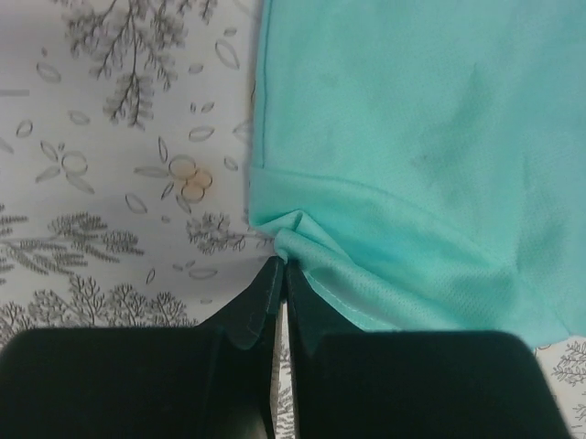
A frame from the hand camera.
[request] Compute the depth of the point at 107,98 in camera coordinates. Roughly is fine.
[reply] 117 millimeters
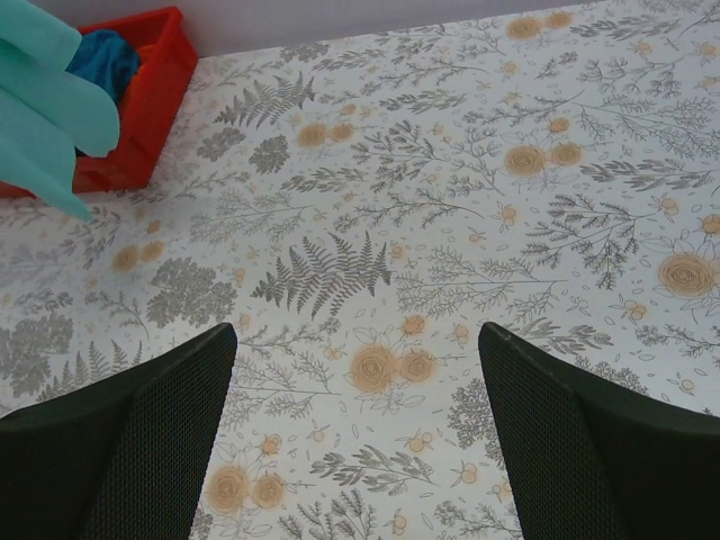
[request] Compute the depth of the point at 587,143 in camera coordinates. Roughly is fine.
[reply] 444 millimeters
